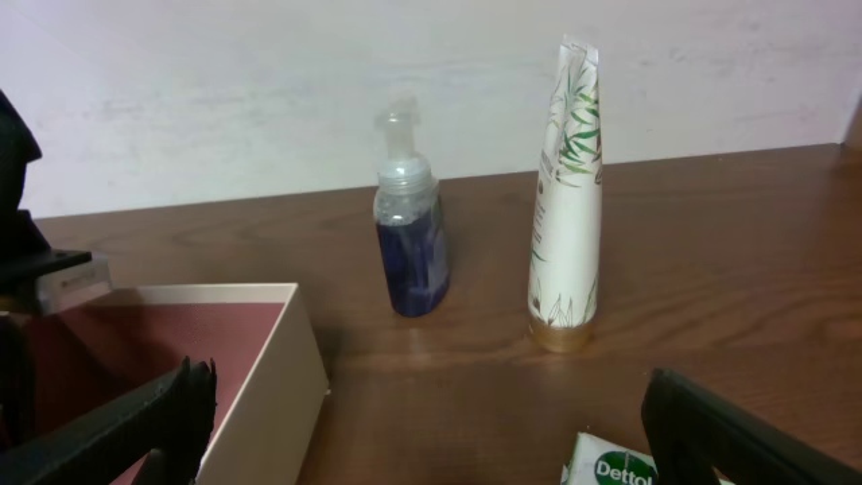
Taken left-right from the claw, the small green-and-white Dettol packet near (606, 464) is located 0.09m to the right.
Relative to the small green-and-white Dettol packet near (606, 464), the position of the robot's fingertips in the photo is higher.
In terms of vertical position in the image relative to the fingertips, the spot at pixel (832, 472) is further down.
